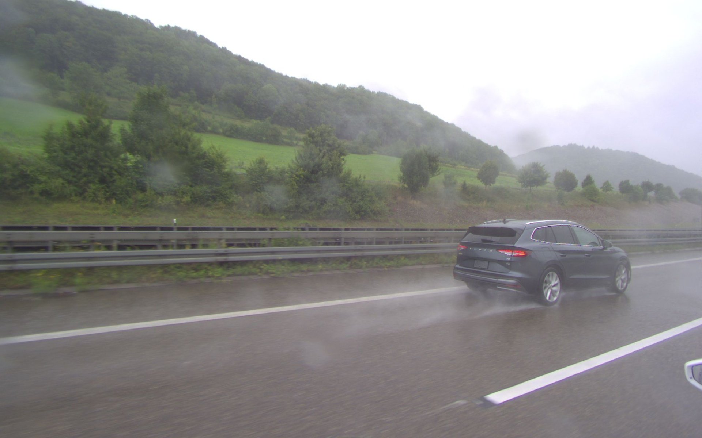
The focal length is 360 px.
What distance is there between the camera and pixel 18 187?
2539cm

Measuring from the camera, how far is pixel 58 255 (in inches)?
291

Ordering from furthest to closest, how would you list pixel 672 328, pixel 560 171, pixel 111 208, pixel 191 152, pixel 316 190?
1. pixel 560 171
2. pixel 316 190
3. pixel 191 152
4. pixel 111 208
5. pixel 672 328

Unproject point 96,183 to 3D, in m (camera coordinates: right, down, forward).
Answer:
(-19.83, -2.85, 27.74)

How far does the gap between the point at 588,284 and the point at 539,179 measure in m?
69.7

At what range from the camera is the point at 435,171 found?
173 feet

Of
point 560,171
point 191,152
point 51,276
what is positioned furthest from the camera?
point 560,171

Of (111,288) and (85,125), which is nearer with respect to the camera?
(111,288)

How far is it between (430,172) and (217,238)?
45.7 metres

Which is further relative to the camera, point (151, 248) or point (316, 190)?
point (316, 190)

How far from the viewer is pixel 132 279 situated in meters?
8.05

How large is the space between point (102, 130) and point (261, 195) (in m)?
13.5

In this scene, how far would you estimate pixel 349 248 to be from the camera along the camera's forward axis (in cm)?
1094

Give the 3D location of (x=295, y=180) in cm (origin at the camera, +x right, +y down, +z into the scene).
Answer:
(-574, -391, 3594)

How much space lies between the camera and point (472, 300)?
5.54 meters

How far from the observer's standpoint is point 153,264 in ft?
27.7

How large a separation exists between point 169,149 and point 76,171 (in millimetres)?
6780

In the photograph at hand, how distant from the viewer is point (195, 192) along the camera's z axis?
1218 inches

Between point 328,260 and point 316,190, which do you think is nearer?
point 328,260

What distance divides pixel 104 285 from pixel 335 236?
7.11 m

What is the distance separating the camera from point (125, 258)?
7933mm

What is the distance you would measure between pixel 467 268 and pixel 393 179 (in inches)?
1904

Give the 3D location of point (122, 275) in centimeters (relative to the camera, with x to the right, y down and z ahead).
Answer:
(-514, 115, 799)
